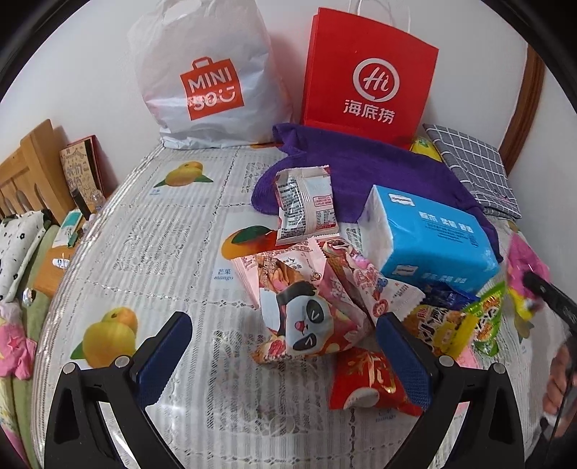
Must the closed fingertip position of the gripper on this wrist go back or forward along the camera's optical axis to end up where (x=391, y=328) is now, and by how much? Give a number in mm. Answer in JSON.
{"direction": "back", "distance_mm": 41}

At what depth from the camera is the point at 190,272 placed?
185mm

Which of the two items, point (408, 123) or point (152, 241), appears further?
point (408, 123)

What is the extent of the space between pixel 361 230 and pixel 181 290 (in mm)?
189

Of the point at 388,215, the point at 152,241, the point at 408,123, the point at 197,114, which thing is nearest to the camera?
the point at 388,215

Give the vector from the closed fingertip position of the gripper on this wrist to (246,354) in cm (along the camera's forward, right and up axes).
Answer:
(1.6, -2.7, -4.0)

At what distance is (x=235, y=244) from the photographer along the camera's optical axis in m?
0.209

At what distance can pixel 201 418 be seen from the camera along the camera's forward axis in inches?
4.30

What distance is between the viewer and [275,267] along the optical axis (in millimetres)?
131

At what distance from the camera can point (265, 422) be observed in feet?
0.370

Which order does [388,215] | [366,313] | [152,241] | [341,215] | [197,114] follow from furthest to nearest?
[197,114], [341,215], [152,241], [388,215], [366,313]

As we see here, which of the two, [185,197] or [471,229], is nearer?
[471,229]

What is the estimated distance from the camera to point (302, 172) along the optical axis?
20.6 cm

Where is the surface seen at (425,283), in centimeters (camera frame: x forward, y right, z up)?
(17.5, 13.1, -3.0)

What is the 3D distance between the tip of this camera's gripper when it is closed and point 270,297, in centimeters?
1.1

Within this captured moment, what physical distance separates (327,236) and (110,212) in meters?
0.277

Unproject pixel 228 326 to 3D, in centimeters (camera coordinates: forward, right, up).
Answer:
(15.8, -4.3, -5.7)

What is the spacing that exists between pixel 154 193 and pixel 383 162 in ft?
1.261

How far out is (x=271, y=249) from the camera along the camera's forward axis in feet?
0.687

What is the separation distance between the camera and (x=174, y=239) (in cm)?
20.7

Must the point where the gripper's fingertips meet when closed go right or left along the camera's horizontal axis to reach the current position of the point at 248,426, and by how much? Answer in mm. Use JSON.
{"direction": "left", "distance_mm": 23}

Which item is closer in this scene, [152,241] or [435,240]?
[435,240]

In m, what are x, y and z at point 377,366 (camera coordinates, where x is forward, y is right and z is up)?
(0.122, 0.061, -0.075)

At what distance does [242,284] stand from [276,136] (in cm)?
28.1

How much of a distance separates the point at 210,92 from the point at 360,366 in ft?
1.263

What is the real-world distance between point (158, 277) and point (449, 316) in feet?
0.772

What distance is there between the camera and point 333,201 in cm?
22.7
